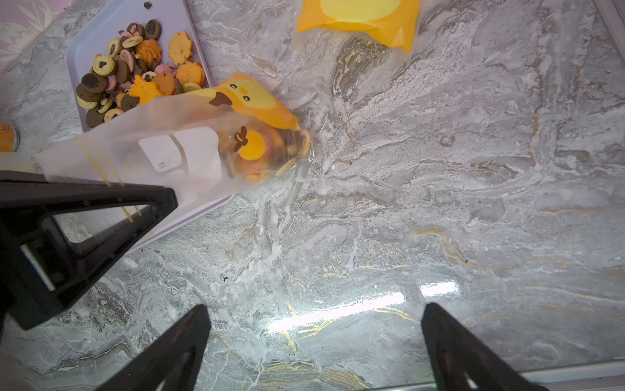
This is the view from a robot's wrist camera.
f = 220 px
Relative to the end effector, the ziploc bag at (189, 149) falls on the left.
The gripper's vertical error to the ziploc bag at (189, 149), expressed in its own frame, is 41 millimeters up.
In the gripper's forward direction, the gap from the tips to the ziploc bag at (189, 149) measures 99 millimeters.
